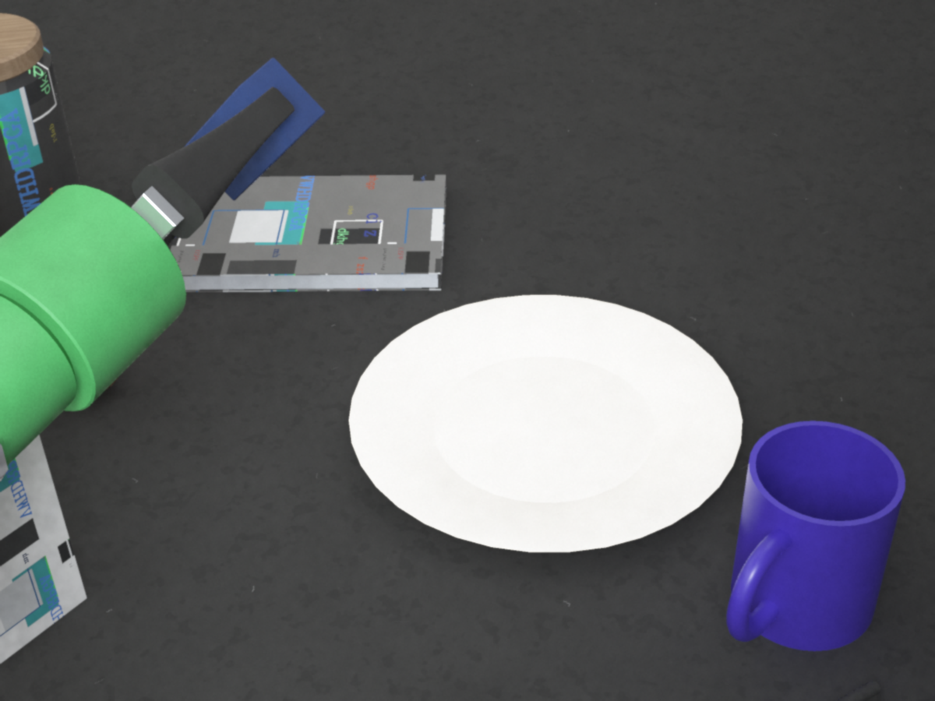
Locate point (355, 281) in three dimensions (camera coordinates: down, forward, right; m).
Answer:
(-0.045, 0.873, -0.073)

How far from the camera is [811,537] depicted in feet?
1.943

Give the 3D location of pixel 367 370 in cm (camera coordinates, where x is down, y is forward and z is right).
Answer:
(1.2, 78.5, -5.8)

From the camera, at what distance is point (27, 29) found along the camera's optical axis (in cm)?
85.6

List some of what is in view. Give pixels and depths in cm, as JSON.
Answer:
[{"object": "plate", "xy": [545, 423], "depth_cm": 76.3}]

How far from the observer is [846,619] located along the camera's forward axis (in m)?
0.626

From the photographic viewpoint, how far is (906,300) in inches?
33.63

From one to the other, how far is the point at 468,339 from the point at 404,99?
1.103 feet

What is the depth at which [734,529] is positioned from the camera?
70.0 cm

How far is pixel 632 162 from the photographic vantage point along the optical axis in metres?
0.997

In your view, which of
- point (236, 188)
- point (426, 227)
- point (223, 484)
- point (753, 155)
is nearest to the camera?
point (236, 188)

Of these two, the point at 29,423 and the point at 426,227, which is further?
the point at 426,227

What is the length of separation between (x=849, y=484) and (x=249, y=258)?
0.421m

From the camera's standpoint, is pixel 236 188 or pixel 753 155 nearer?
pixel 236 188

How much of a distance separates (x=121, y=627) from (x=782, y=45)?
765 millimetres

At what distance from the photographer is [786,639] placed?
0.636m

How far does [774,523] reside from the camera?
0.601 metres

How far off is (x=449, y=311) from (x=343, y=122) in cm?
28.7
